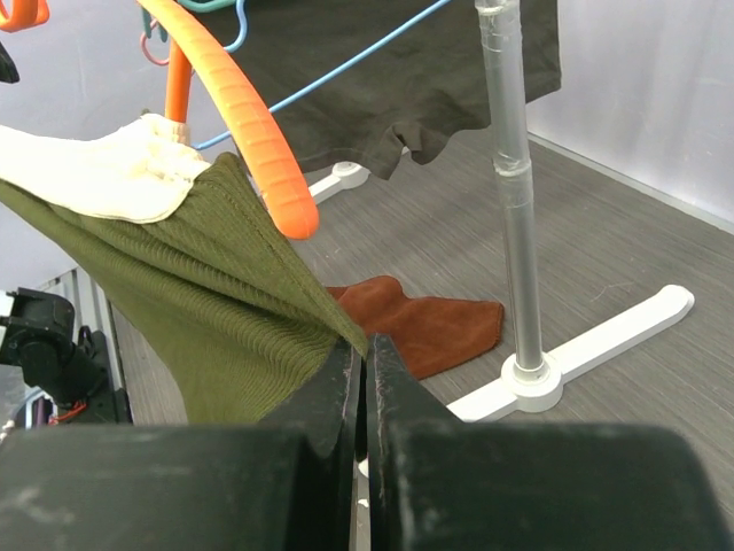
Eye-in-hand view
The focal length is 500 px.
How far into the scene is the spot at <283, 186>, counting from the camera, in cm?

I'd say 13.3 centimeters.

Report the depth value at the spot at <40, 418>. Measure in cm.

Depth: 63.5 centimeters.

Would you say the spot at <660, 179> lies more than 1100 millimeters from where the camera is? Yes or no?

No

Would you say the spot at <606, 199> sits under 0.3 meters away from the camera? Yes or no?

No

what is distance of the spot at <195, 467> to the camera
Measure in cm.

The spot at <195, 467> sits about 3.2 centimeters away.

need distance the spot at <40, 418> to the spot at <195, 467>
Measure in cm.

74.7 centimeters

